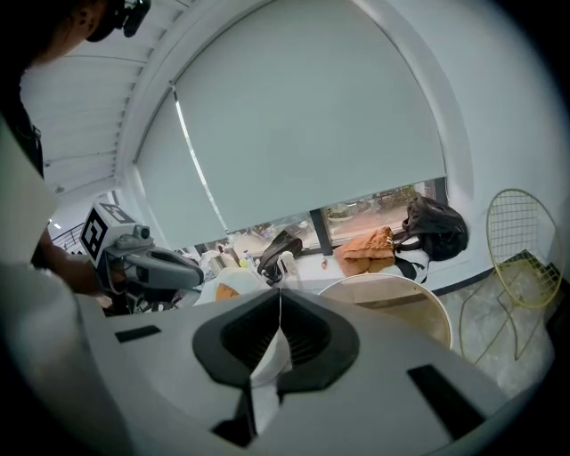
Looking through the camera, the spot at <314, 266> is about 96.2 cm away.
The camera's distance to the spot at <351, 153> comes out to 66.2 cm.
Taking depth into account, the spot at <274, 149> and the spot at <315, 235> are 81.8 cm apart.
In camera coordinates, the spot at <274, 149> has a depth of 80.5 cm.
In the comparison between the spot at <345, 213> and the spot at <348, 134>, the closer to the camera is the spot at <348, 134>.
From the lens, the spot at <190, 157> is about 108.2 cm away.
